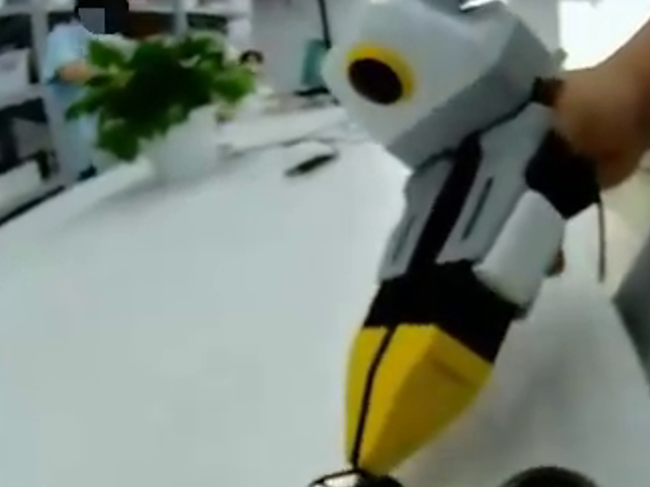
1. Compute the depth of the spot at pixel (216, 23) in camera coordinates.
I'd say 148.2 in.
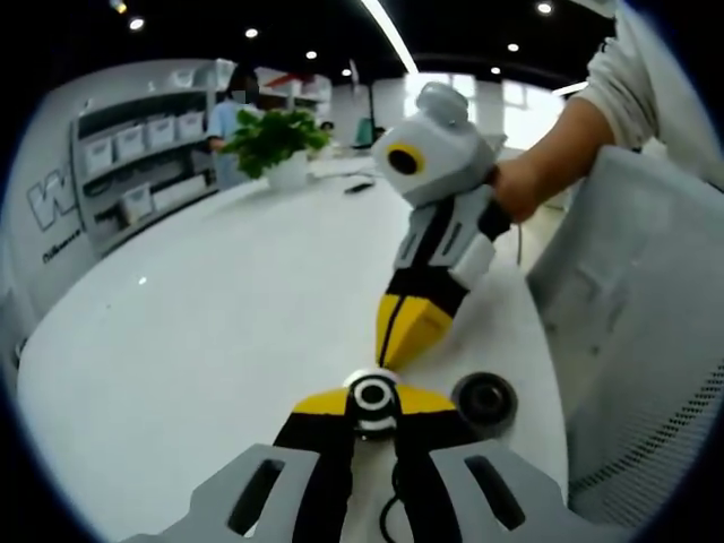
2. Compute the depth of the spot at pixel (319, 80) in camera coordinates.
I'd say 124.9 in.
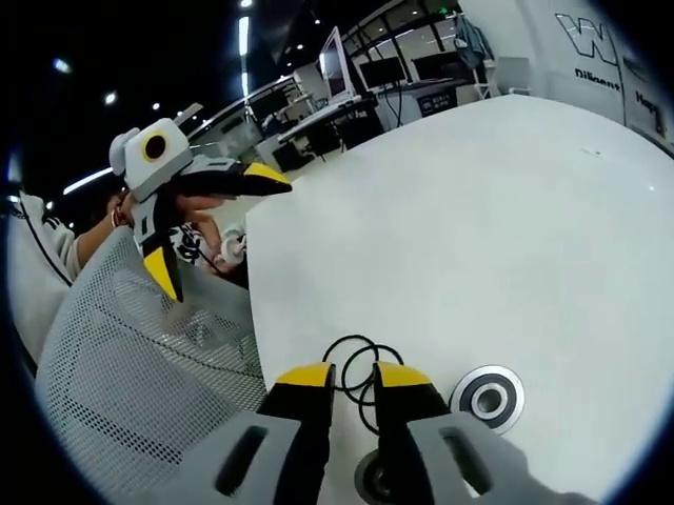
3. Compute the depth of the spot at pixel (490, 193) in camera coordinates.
I'd say 8.2 in.
